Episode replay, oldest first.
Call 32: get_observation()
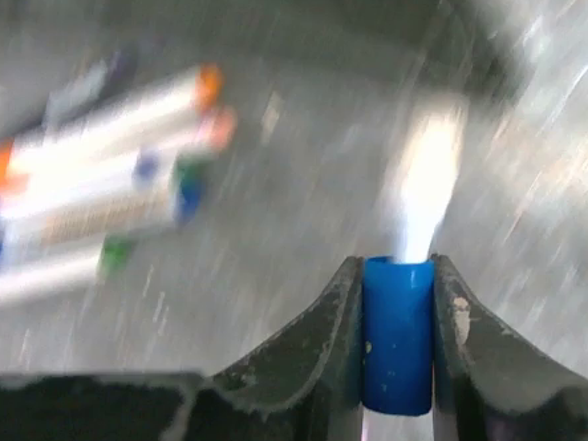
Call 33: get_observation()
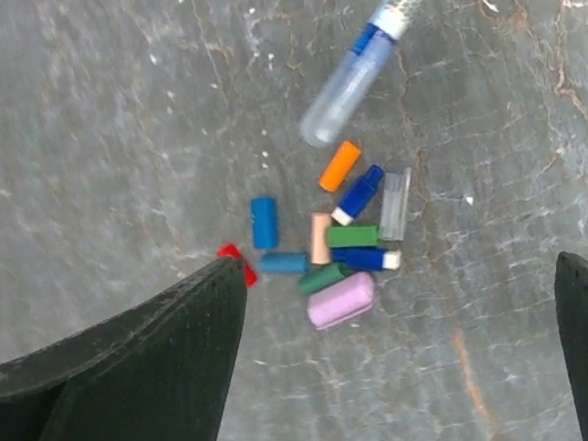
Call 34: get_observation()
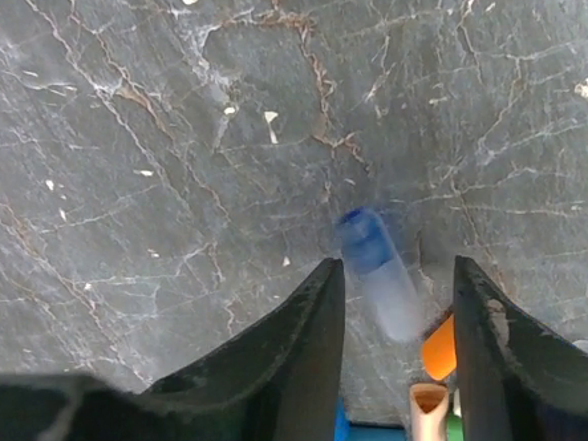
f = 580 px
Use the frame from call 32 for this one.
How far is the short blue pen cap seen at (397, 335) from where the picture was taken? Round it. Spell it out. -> Five inches
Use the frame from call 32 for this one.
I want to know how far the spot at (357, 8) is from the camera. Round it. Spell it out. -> Ten inches
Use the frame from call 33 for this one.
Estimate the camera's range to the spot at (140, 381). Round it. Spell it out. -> Four inches
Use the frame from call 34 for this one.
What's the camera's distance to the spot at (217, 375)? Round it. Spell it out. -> Three inches
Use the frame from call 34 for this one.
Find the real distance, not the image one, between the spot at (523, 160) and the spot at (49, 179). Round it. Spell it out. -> Five inches
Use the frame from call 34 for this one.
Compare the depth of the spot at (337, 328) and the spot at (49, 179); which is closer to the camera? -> The spot at (337, 328)
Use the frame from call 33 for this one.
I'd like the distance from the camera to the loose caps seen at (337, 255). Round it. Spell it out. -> Fourteen inches
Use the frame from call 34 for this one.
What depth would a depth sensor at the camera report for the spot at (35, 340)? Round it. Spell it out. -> Nine inches
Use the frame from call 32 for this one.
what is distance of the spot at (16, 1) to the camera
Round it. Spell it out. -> Eleven inches
